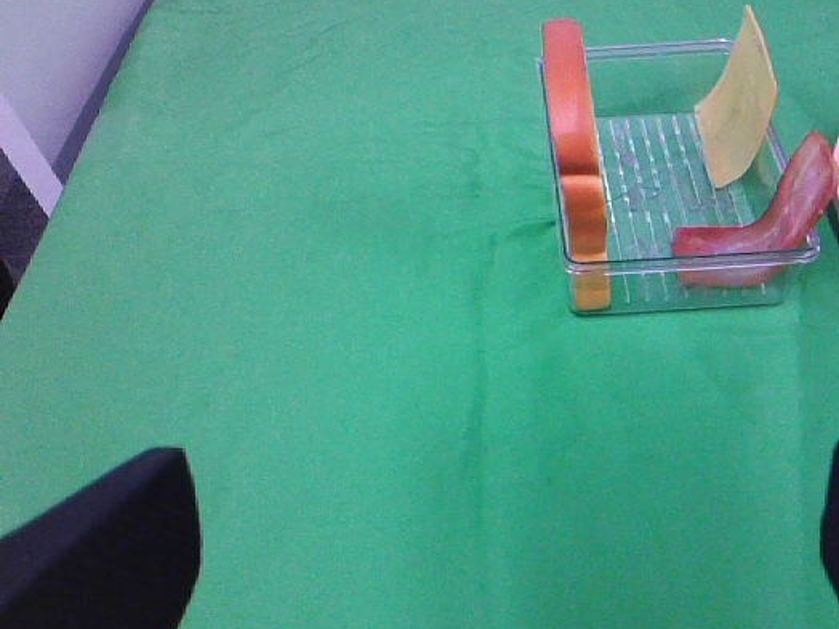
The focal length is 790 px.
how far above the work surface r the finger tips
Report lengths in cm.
24.1 cm
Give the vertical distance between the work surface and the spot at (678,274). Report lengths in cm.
3.1 cm
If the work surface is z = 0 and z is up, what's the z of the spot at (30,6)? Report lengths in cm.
6.0 cm
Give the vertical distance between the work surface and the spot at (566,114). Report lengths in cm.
12.7 cm
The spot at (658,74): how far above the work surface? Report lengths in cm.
2.5 cm
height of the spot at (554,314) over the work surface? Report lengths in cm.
0.0 cm
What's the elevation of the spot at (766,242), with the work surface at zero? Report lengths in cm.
3.5 cm
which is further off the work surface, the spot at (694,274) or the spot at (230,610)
the spot at (694,274)
